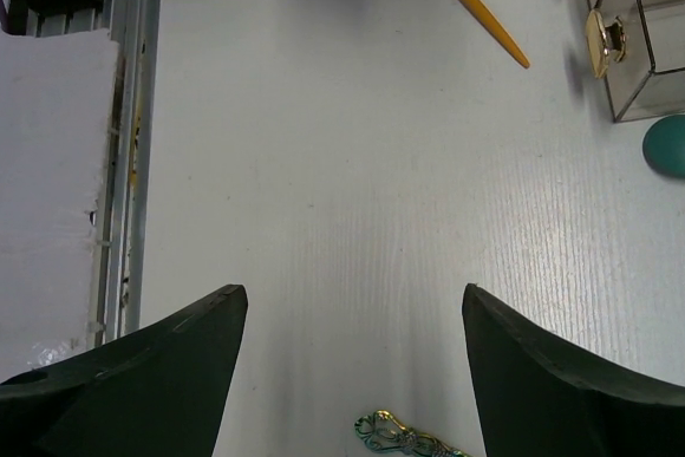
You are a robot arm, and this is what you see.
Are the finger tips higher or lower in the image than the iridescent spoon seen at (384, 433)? Higher.
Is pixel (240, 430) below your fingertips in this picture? Yes.
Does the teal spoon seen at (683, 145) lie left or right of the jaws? Right.
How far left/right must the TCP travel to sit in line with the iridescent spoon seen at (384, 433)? Right 1.4 cm.
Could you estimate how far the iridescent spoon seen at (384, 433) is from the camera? About 29.1 cm.
